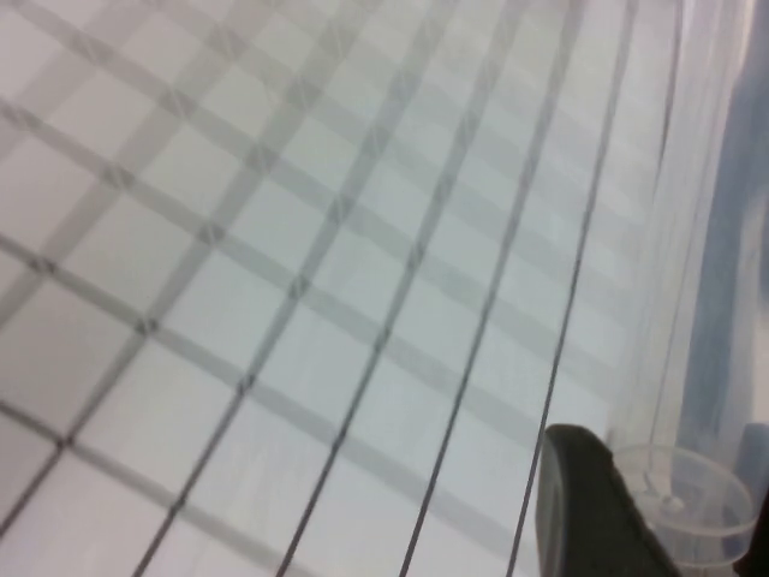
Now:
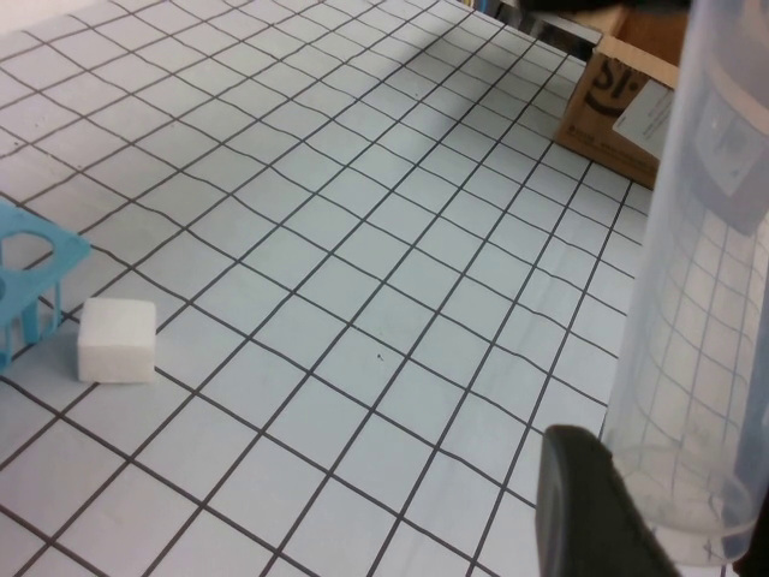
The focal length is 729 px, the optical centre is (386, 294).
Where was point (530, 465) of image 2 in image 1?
[452, 236]
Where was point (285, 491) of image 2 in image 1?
[163, 249]
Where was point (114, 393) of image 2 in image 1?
out of view
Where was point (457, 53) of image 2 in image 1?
out of view
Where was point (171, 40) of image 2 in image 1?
out of view
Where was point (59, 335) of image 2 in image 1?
out of view
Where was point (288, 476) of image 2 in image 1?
[168, 232]
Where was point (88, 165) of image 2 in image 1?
out of view
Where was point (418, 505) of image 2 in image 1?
[327, 273]
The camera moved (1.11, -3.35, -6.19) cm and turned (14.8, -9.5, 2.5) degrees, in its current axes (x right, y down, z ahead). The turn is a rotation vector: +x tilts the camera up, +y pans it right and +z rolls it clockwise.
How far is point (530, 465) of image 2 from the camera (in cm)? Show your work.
In image 1: (452, 236)
Lens distortion: small
Corrected for the turn = (452, 236) rotated by (-14.8, 9.5, -2.5) degrees = (581, 422)
Disparity in x = 581 - 530 = 51 px
Pixels from centre = 581 - 386 = 195 px
Depth = (focal length · move right - pixels from centre · move ahead) / disparity = (729 · 1.11 - 195 · (-6.19)) / 51 = (809.19 - (-1207.05)) / 51 = 2016.24 / 51 = 39.5 cm
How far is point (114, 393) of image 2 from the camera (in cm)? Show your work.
In image 1: out of view, so can't triangulate
Estimated depth ≈ 35.2 cm
